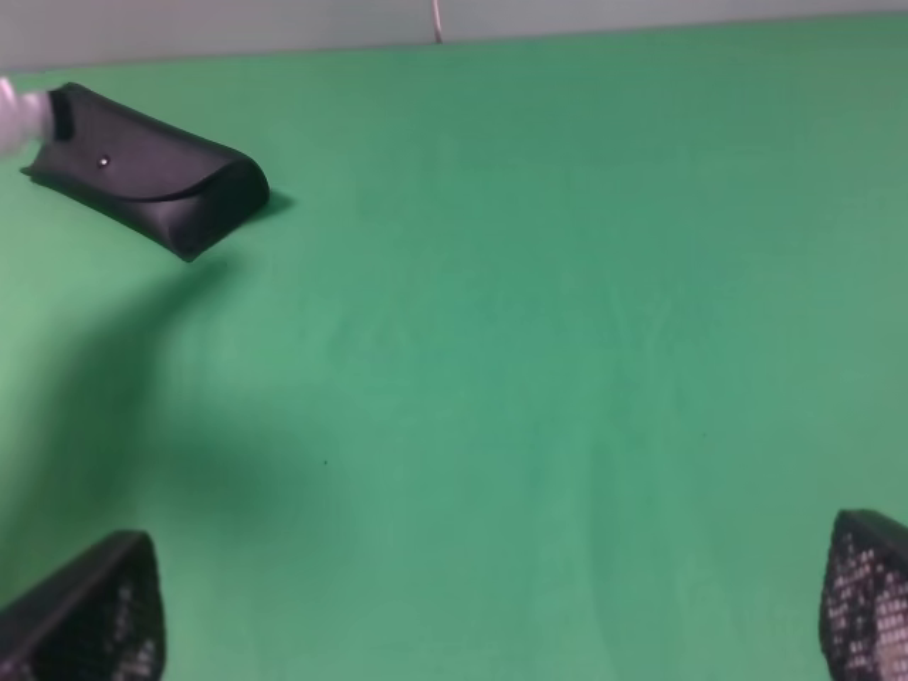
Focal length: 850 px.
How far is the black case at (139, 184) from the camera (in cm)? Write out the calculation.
Real size: about 7.0 cm
Endpoints: (121, 222), (169, 124)
Size in pixels = sqrt((169 - 121)^2 + (222 - 124)^2) = 109 px
Depth = focal length * real size / size in pixels = 850 * 7.0 / 109 = 54.6 cm
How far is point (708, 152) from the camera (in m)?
0.545
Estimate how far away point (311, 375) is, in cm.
46.2
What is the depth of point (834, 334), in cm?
43.9
